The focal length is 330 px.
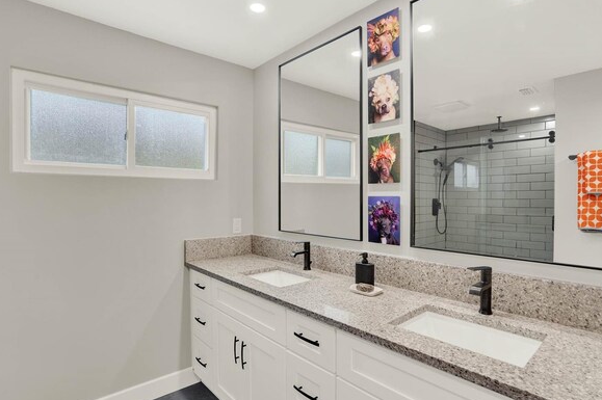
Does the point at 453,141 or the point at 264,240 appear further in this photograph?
the point at 264,240

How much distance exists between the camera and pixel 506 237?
1.39m

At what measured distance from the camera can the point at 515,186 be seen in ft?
4.48

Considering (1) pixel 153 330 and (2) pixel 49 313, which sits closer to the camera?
(2) pixel 49 313

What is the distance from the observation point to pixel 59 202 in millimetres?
2011

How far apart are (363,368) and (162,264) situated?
1.71 meters

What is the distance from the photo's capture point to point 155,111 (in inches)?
96.0

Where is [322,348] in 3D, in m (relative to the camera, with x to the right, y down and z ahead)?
(0.09, 0.62, 1.39)

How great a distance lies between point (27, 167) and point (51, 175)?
0.12 metres

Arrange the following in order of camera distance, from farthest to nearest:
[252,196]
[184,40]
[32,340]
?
[252,196], [184,40], [32,340]

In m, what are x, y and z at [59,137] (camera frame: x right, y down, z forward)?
(-1.50, -0.39, 2.08)

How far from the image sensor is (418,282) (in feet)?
5.46

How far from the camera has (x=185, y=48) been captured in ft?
8.09

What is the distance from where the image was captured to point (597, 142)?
1.16 metres

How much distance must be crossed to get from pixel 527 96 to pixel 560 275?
2.41 ft

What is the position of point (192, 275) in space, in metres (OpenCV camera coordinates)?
(-0.80, 0.56, 2.47)

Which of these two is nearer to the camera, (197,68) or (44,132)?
(44,132)

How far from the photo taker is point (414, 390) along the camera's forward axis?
107 cm

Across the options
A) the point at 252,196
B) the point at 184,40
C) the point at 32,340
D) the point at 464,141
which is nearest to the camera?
the point at 464,141

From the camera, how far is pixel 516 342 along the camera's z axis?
3.98 feet

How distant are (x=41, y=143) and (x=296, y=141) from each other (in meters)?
1.60

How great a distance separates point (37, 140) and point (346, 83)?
1.90 m

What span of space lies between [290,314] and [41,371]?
159 centimetres
